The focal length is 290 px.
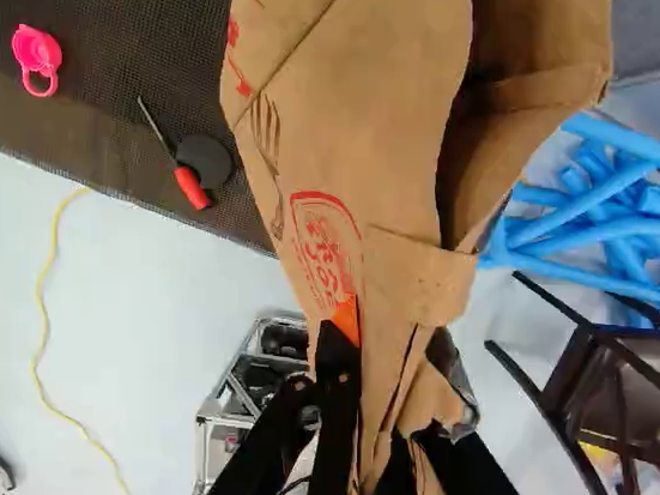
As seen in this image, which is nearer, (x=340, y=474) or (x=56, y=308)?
(x=340, y=474)

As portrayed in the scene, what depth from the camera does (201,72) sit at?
42.1cm

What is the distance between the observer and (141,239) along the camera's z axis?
121.2 cm

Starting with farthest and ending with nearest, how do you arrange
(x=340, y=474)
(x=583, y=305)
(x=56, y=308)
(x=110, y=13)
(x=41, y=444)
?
(x=41, y=444) > (x=56, y=308) > (x=583, y=305) > (x=110, y=13) > (x=340, y=474)

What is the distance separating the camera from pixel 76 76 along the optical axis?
1.432 ft

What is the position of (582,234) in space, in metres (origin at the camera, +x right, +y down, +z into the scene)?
(0.872, -0.048, 0.893)

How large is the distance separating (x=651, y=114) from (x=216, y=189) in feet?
3.663

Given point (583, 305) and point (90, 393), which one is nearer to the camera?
point (583, 305)

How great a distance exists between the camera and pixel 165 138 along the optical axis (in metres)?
0.450

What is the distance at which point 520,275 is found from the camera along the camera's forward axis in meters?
1.082

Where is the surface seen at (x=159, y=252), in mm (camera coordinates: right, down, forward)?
(-672, 22, 1223)

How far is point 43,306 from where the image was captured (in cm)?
133.6

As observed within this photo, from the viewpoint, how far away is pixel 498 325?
3.928ft

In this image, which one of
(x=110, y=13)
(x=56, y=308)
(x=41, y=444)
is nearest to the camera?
(x=110, y=13)

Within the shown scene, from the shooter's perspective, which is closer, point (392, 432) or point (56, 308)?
point (392, 432)

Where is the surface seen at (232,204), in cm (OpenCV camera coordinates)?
(-14.9, -6.6, 47.1)

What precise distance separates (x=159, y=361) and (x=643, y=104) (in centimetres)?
199.2

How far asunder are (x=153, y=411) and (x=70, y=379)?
0.411m

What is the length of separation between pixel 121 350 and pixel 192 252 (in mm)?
628

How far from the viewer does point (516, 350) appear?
4.032ft

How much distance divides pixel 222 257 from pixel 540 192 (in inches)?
48.89

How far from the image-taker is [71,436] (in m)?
1.570

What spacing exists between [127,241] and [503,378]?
1771 millimetres
